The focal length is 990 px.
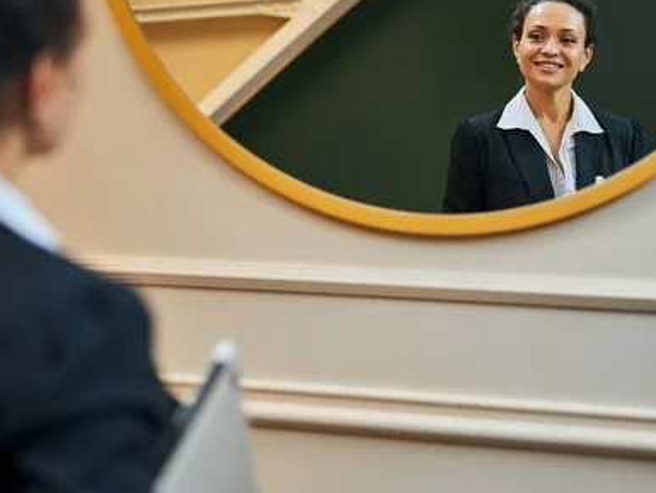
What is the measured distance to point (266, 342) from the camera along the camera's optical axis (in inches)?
60.3

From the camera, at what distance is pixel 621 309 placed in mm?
1383

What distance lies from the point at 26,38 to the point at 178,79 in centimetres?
83

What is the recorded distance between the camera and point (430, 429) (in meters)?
1.46

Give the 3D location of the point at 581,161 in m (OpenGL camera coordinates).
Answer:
(0.35, 0.12, -1.37)

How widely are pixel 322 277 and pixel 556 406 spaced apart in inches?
15.1

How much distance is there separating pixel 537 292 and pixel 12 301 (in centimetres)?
91

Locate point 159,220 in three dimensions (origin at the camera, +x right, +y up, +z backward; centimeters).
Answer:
(-27, 4, -155)

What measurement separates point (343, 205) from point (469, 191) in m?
0.18

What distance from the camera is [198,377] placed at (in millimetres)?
1586

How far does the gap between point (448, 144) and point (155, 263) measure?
499 millimetres

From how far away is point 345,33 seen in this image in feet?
4.63

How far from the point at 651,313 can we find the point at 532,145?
0.28 meters

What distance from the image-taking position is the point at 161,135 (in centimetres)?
153

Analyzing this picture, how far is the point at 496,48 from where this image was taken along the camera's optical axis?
4.48 feet

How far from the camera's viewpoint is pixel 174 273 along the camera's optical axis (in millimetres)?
1536

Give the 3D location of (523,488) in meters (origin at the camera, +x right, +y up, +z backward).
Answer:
(0.29, -0.35, -1.46)

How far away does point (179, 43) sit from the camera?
4.88 ft
